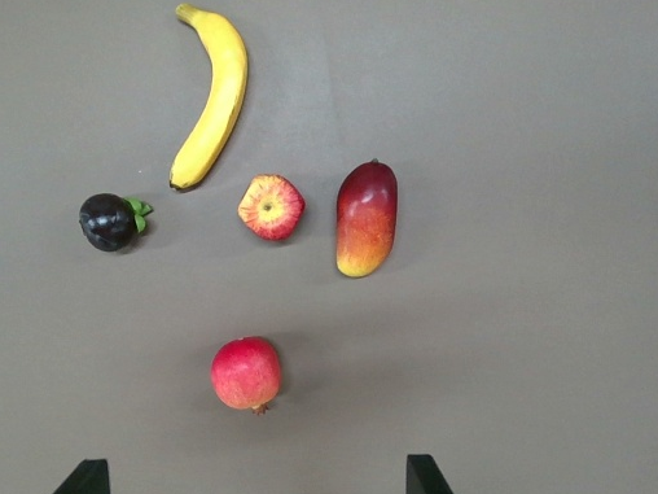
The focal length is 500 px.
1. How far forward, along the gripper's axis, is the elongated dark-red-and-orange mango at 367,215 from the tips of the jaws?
35.1 cm
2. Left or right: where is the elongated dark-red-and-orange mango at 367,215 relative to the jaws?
right
